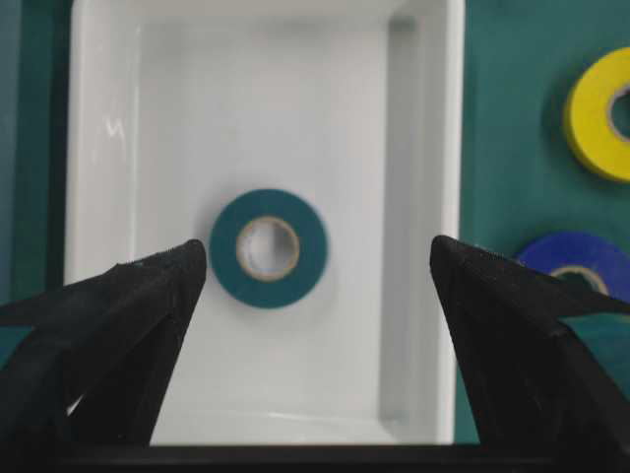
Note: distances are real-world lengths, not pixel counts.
spatial distance point (84, 320) to point (246, 44): 321 mm
estimated depth of point (251, 396): 391 mm
distance camera to point (567, 139): 366 mm
point (389, 380) depth estimate: 380 mm
